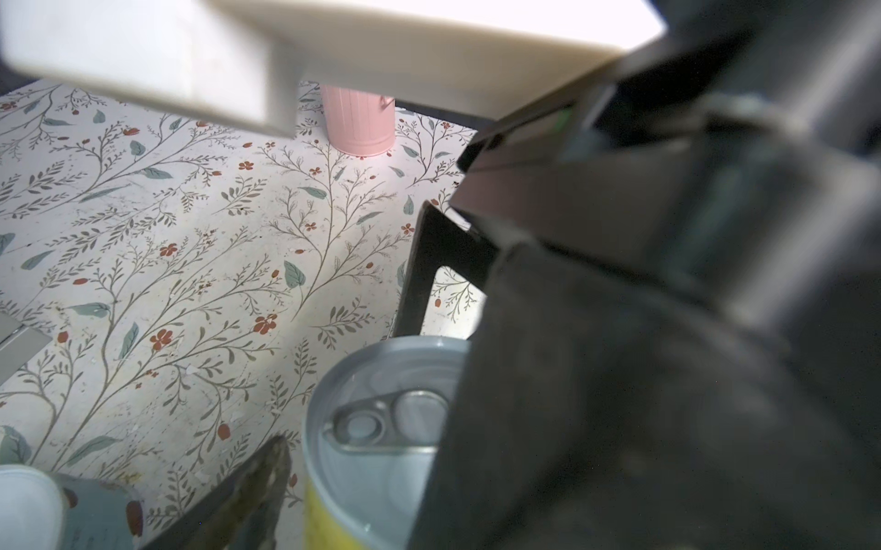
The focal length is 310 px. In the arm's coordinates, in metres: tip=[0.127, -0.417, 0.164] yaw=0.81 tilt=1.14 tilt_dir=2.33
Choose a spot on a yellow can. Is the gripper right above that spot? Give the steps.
Yellow can: pixel (374, 417)
Where the gripper would land: (412, 500)
Offset right in the image ≈ -0.019 m
Offset up in the image ≈ 0.003 m
Image right, in the arm's axes = (cos(yaw), sin(yaw)) = (cos(0.81), sin(0.81)) = (0.689, 0.724)
Image up, in the arm's axes = (-sin(yaw), cos(yaw)) = (-0.724, 0.689)
Move = offset right × image right + offset up × image up = -0.019 × (0.689, 0.724) + 0.003 × (-0.724, 0.689) = (-0.015, -0.012) m
Target = tip + move = (0.127, -0.417) + (-0.015, -0.012) = (0.112, -0.429) m
Length of the move = √((-0.015)² + (-0.012)²) = 0.019 m
Lined up (within 0.02 m)? 0.019 < 0.02, so yes
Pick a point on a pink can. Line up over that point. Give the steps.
Pink can: pixel (365, 127)
Where the gripper would land: (412, 500)
Offset right in the image ≈ -0.077 m
Offset up in the image ≈ 0.349 m
Image right, in the arm's axes = (cos(yaw), sin(yaw)) = (cos(0.81), sin(0.81)) = (0.689, 0.724)
Image up, in the arm's axes = (-sin(yaw), cos(yaw)) = (-0.724, 0.689)
Move = offset right × image right + offset up × image up = -0.077 × (0.689, 0.724) + 0.349 × (-0.724, 0.689) = (-0.306, 0.185) m
Target = tip + move = (0.127, -0.417) + (-0.306, 0.185) = (-0.179, -0.232) m
Length of the move = √((-0.306)² + 0.185²) = 0.358 m
Lined up before the move (within 0.02 m)? 0.358 ≥ 0.02, so no
